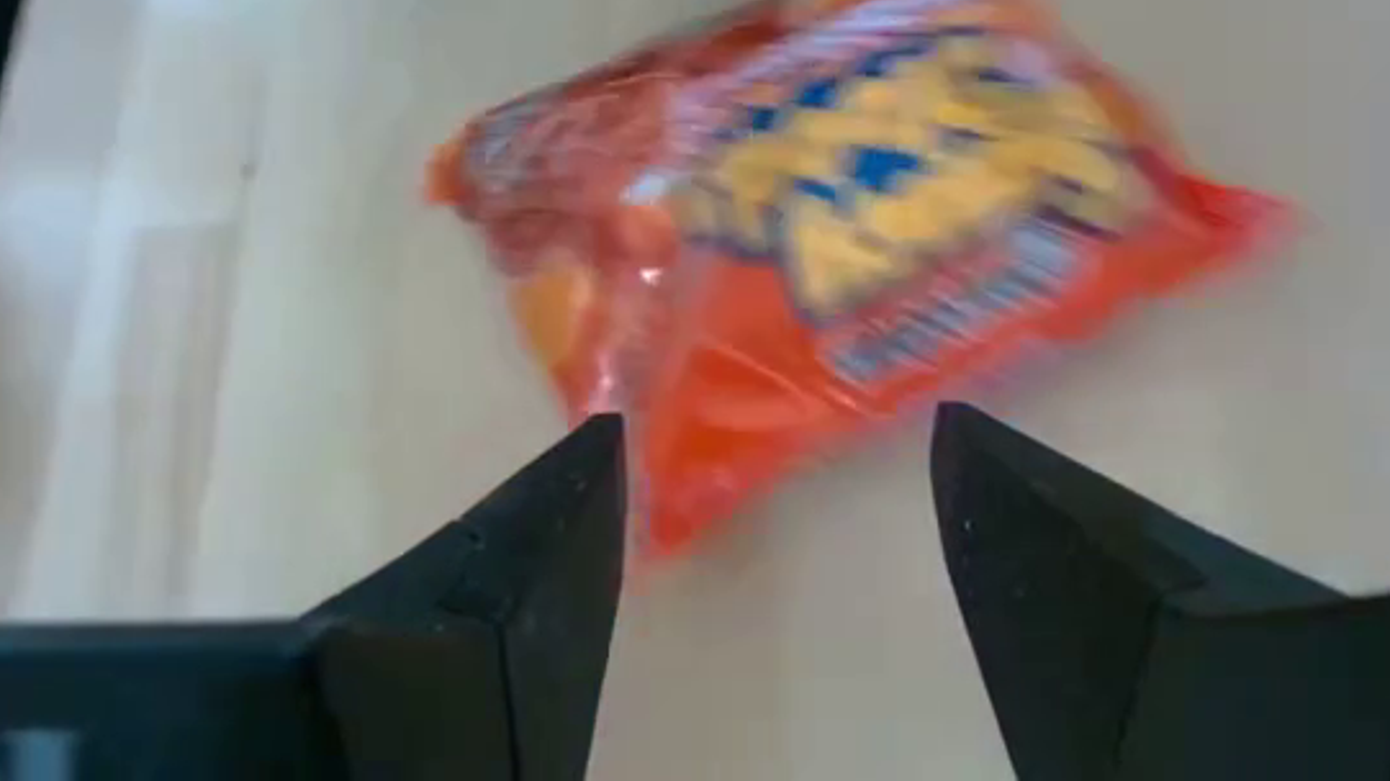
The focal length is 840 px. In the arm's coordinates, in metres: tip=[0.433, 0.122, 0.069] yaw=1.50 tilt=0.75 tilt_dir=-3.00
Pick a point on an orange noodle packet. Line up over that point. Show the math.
Orange noodle packet: pixel (836, 204)
Spot straight below the gripper: (803, 531)
Error right in the picture ~ 0.011 m
Error up in the picture ~ 0.054 m
Picture right, in the arm's axes = (cos(yaw), sin(yaw)) = (cos(1.50), sin(1.50)) = (0.071, 0.997)
Picture up, in the arm's axes = (-sin(yaw), cos(yaw)) = (-0.997, 0.071)
Move = error right * picture right + error up * picture up = 0.011 * (0.071, 0.997) + 0.054 * (-0.997, 0.071) = (-0.053, 0.015) m
New position = tip + move = (0.433, 0.122) + (-0.053, 0.015) = (0.380, 0.137) m
Length of the move = sqrt((-0.053)**2 + 0.015**2) = 0.055 m
Already lined up (within 0.02 m)? 0.055 >= 0.02, so no
